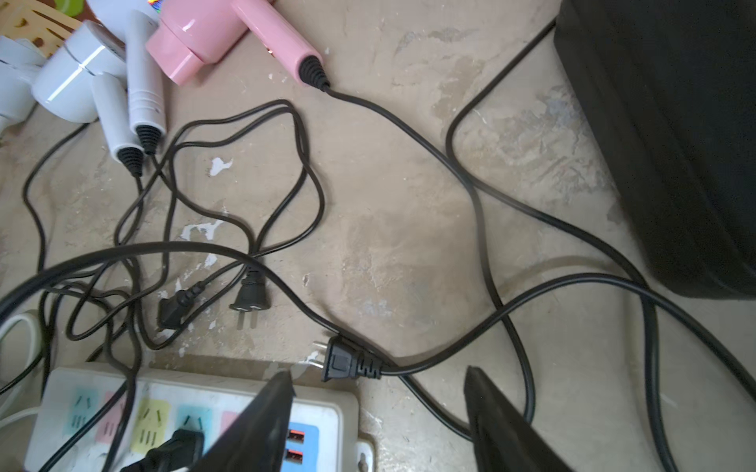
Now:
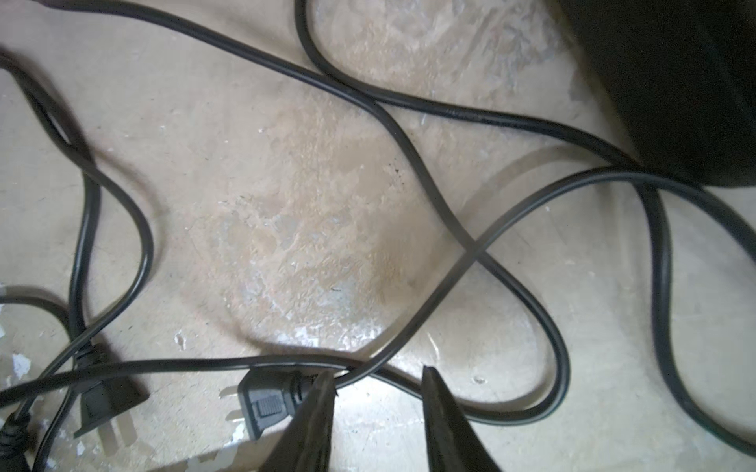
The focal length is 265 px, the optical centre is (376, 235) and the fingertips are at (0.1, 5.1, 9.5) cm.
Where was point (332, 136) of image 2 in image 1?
[445, 194]
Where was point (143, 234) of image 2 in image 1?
[320, 209]
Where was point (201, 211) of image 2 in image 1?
[353, 209]
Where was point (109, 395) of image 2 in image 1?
[256, 292]
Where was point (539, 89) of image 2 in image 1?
[586, 207]
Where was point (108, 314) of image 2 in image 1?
[273, 248]
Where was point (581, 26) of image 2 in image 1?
[620, 180]
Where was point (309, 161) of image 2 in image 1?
[426, 203]
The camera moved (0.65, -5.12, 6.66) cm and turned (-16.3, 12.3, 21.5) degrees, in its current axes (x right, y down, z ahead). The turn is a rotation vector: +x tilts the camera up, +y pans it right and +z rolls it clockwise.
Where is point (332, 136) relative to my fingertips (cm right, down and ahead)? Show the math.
Match in image 1: (445, 194)
Lens distortion: small, but non-square pixels can throw off triangulation
Estimated depth ~ 12.2 cm
Right of the camera ~ -2.0 cm
Down from the camera ~ -4.3 cm
Offset = (right, down, depth) - fingertips = (-2.0, -4.3, 12.2) - (0.1, 5.1, 9.5) = (-2.1, -9.4, 2.7) cm
Between the fingers? no
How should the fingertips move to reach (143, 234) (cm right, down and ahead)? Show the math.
Match in image 1: (320, 209)
Lens distortion: small
Without the rotation = (320, 209) rotated by (16.3, -12.3, -21.5) degrees = (230, 163)
Parallax in x = 230 - 143 = 87 px
Pixels from centre = 230 - 376 = -146 px
Depth = (focal length * move right - pixels from centre * move ahead) / parallax = (265 * 0.65 - (-146) * 6.66) / 87 = (172.25 - (-972.36)) / 87 = 1144.61 / 87 = 13.2 cm
Right of the camera = (x - centre x) * depth / focal length = (143 - 376) * 13.2 / 265 = -11.6 cm
Down from the camera = (y - centre y) * depth / focal length = (234 - 235) * 13.2 / 265 = 0.0 cm
Offset = (right, down, depth) - fingertips = (-11.6, 0.0, 13.2) - (0.1, 5.1, 9.5) = (-11.7, -5.1, 3.7) cm
Between the fingers? no
